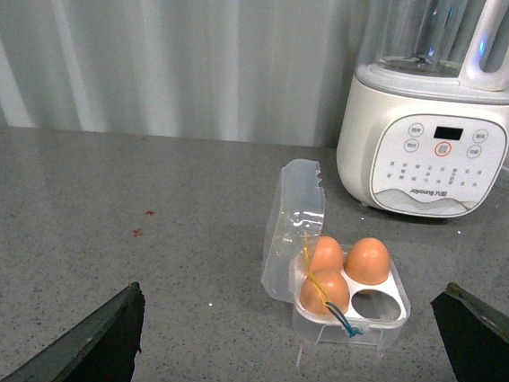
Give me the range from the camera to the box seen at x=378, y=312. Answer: 317mm.
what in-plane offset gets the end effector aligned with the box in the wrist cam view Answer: Right 99mm, down 159mm.
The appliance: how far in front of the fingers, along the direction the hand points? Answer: 338mm.
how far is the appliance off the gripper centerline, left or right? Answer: Right 192mm.
